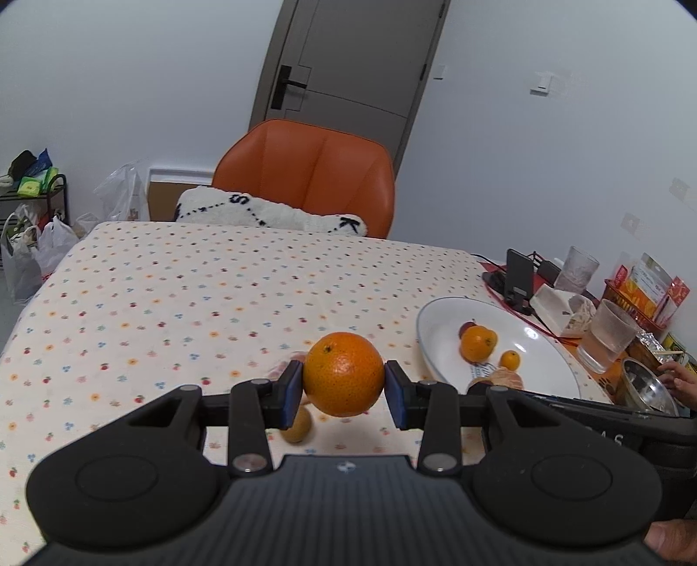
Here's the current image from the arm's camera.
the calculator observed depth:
Calculator not found.
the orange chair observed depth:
83.2 cm.
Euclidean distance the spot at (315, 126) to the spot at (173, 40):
107.1 cm.
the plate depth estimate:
33.9 cm.
